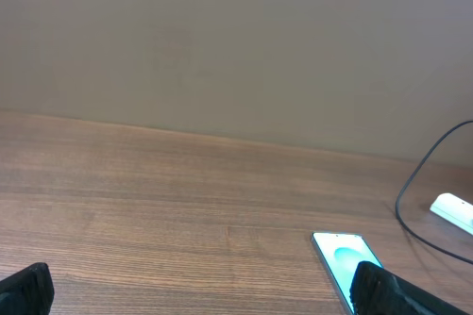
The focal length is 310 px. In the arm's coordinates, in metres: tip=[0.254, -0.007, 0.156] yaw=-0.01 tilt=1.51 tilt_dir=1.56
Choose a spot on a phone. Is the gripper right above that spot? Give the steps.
Phone: at (342, 248)
Going straight down, the gripper lands: below the picture
Offset right in the picture ≈ 0.201 m
Offset up in the picture ≈ 0.217 m
Picture right, in the arm's axes = (cos(yaw), sin(yaw)) = (cos(-0.01), sin(-0.01)) = (1.000, -0.010)
Picture up, in the arm's axes = (-sin(yaw), cos(yaw)) = (0.010, 1.000)
Move = offset right × picture right + offset up × picture up = 0.201 × (1.000, -0.010) + 0.217 × (0.010, 1.000) = (0.203, 0.215) m
New position = tip + move = (0.254, -0.007) + (0.203, 0.215) = (0.457, 0.208) m
Distance to move = √(0.203² + 0.215²) = 0.296 m
Lined up (within 0.02 m)? 0.296 ≥ 0.02, so no
